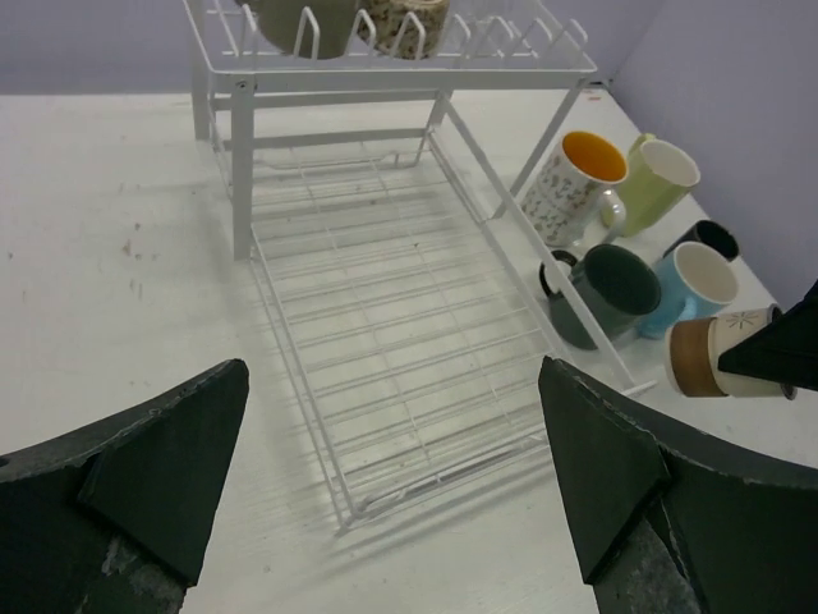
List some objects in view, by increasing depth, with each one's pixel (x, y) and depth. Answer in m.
white metal dish rack: [413, 346], 0.511 m
black cup: [617, 287], 0.545 m
light blue mug: [695, 282], 0.553 m
black cup: [711, 233], 0.633 m
light green mug: [661, 174], 0.642 m

